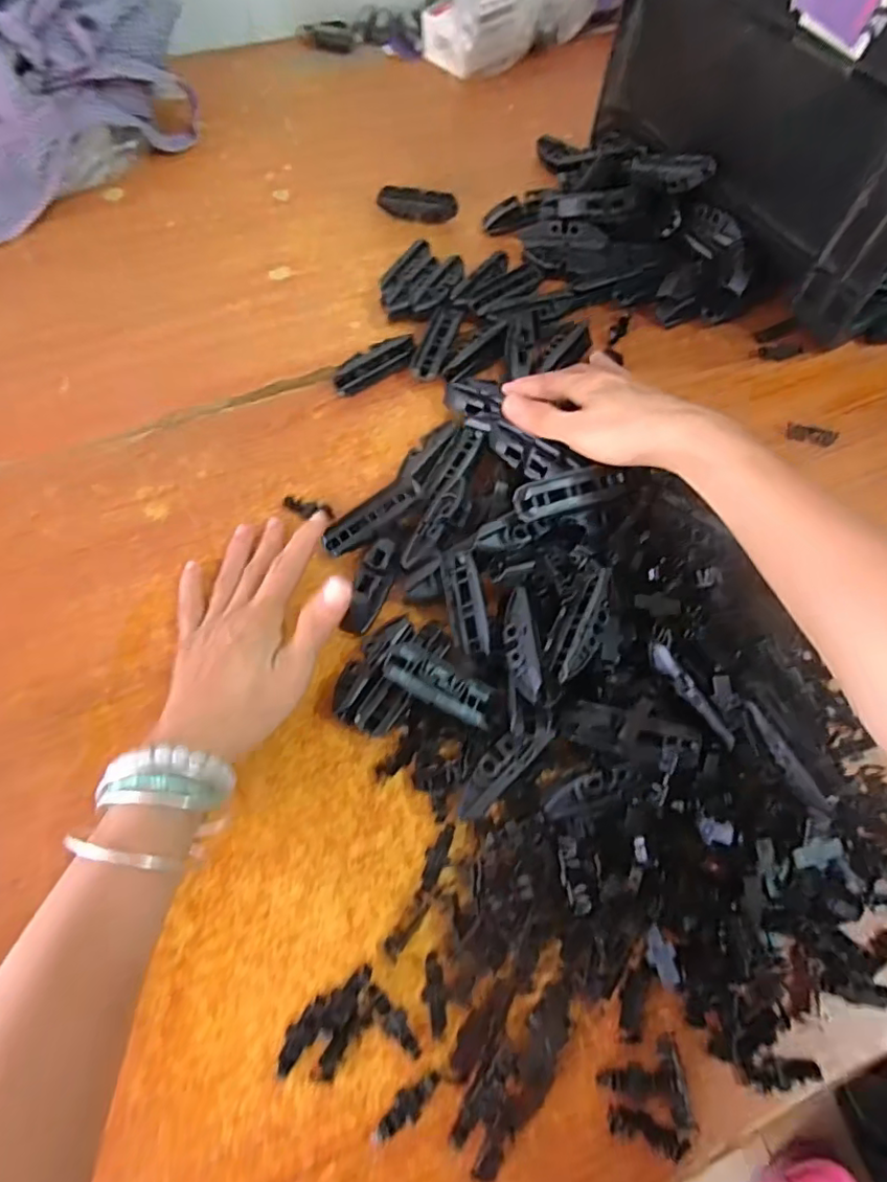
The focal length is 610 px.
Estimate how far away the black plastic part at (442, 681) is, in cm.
32.7
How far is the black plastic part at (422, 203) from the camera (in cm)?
54.1
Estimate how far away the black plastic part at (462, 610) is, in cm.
35.8
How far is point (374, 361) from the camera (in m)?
0.45
